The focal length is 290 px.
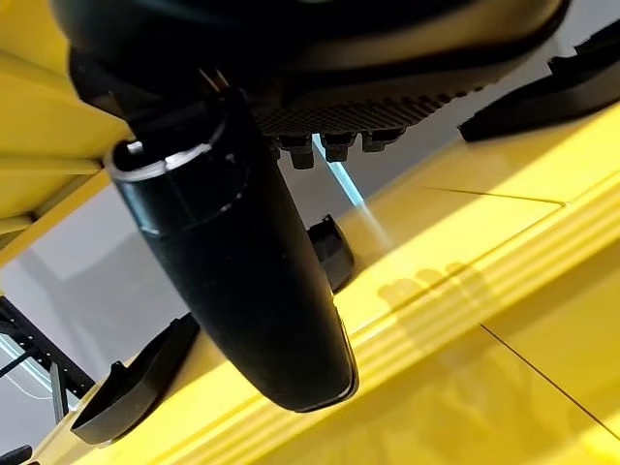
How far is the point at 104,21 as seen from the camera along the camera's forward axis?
0.138 feet

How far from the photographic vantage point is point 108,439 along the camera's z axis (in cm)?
33.3

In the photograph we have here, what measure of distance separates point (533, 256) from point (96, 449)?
520 millimetres

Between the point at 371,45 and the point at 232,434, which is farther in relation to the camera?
the point at 232,434

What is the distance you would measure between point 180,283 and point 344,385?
6.1 centimetres

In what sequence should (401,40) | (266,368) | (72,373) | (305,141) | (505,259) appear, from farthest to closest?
(72,373) → (505,259) → (305,141) → (266,368) → (401,40)

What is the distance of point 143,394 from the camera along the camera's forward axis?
1.110ft

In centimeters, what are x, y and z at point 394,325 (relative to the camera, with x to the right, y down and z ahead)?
(7.0, 7.1, 23.6)

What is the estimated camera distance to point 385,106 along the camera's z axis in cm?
6.3

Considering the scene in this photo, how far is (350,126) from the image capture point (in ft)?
0.25

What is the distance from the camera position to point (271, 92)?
0.178ft

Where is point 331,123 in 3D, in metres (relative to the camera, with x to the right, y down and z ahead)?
(0.006, -0.028, 0.072)

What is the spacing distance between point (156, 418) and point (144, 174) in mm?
389

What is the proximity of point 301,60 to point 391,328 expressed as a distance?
22.5cm

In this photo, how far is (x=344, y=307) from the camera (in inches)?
11.52

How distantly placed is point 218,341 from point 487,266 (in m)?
0.23

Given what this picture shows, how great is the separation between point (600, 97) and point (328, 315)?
433mm

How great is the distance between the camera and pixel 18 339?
2.445ft

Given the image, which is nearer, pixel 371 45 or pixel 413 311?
pixel 371 45

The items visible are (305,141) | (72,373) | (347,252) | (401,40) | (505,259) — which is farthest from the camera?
(72,373)

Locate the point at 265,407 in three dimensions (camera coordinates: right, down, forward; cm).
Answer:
(-3.6, 14.3, 24.6)

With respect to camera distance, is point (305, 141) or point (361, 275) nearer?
point (305, 141)

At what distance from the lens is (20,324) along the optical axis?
2.422ft
